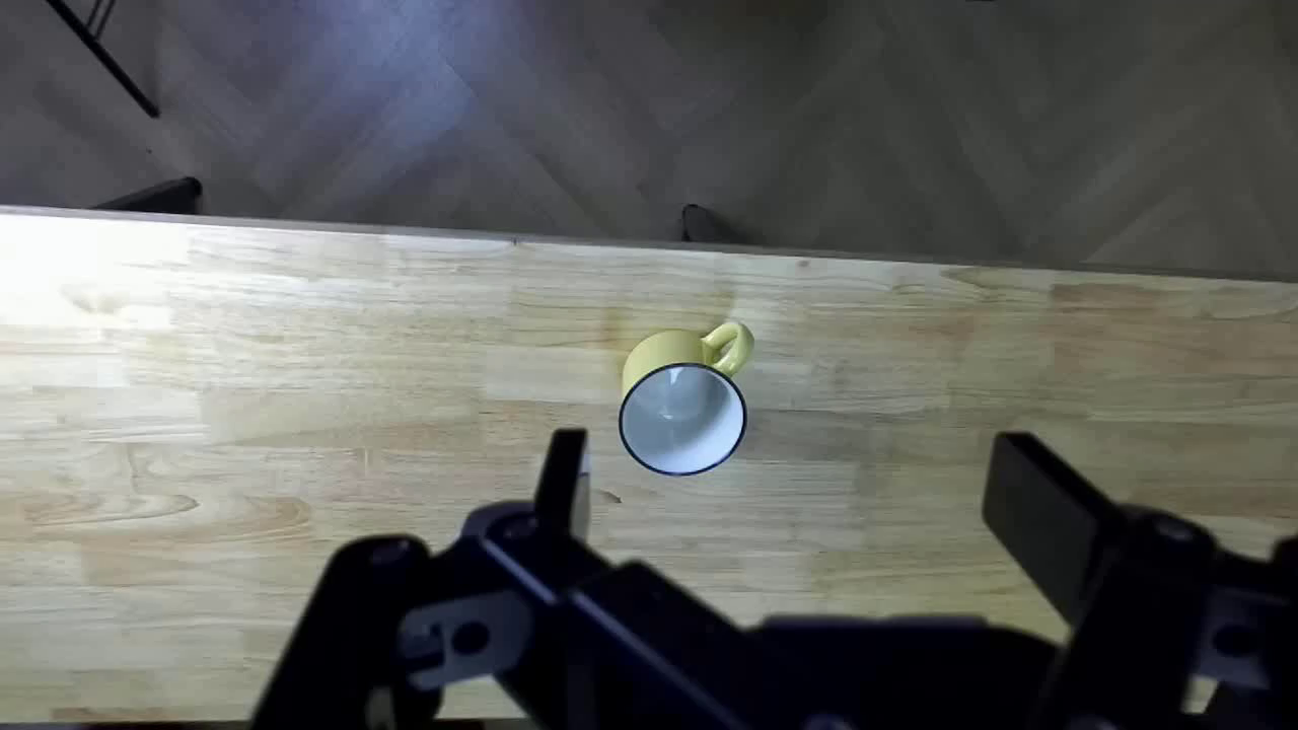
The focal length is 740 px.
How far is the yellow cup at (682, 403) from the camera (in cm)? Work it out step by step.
Physical span ≈ 11.7 cm
Opposite edges: (677, 475), (689, 331)
Span in pixels = √((689 − 677)² + (475 − 331)²) = 144 px
Depth = focal length × physical span ÷ span in pixels = 740 × 11.7 ÷ 144 = 60.1 cm
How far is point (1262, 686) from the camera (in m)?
0.114
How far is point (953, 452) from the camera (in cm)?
68.8
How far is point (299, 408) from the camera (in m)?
0.622
